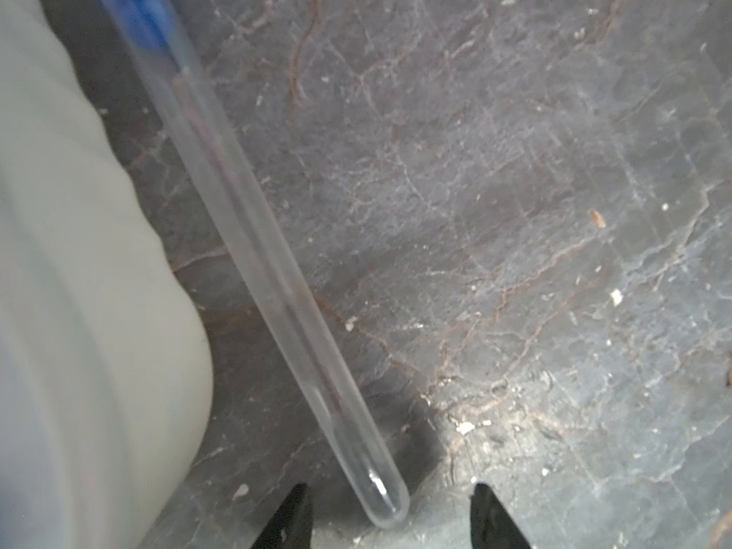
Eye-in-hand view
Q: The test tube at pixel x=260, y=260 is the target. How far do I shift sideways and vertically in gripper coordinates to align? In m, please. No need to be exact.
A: Left: 0.04 m; up: 0.05 m.
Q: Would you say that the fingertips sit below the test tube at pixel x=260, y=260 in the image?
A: Yes.
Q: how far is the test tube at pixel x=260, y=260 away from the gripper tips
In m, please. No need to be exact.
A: Roughly 0.07 m.
